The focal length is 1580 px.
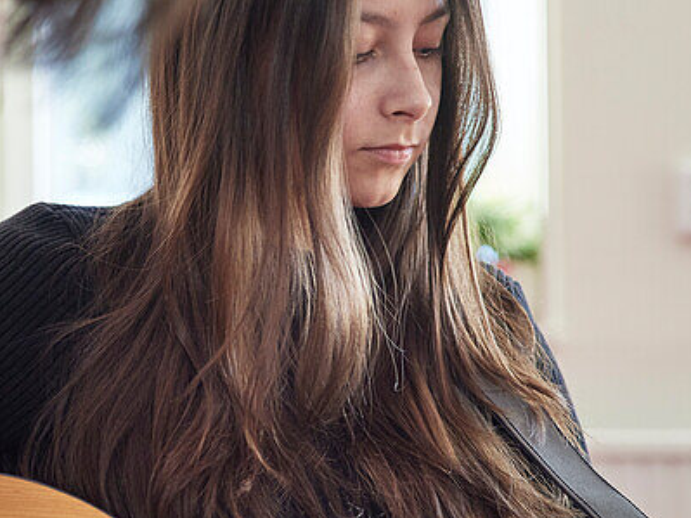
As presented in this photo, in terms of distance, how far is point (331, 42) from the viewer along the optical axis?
4.80ft

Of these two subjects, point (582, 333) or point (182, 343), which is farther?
point (582, 333)

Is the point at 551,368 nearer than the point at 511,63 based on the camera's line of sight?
Yes

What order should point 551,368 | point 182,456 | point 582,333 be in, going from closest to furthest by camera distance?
point 182,456 < point 551,368 < point 582,333

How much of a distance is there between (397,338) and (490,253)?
1.45 meters

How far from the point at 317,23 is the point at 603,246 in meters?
1.59

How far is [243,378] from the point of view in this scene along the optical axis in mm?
1411

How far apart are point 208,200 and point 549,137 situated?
5.34ft

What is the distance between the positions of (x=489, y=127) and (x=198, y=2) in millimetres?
319

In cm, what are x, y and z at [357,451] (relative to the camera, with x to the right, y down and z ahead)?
(1, 18, 146)

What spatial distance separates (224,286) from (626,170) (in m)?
1.64

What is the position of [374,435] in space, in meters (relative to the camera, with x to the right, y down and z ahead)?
(0.03, 0.16, 1.48)

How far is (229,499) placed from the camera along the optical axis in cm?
136

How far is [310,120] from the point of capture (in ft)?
4.80

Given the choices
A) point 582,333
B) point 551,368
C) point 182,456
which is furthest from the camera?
point 582,333

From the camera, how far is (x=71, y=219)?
1.52m

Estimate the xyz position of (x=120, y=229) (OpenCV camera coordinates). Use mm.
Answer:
(-215, -28, 1493)

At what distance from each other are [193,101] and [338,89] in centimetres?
14

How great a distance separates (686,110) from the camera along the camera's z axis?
2941 mm

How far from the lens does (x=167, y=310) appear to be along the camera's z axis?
4.69ft

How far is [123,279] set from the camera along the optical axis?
57.5 inches

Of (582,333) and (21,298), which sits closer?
(21,298)

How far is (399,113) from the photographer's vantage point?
1475mm
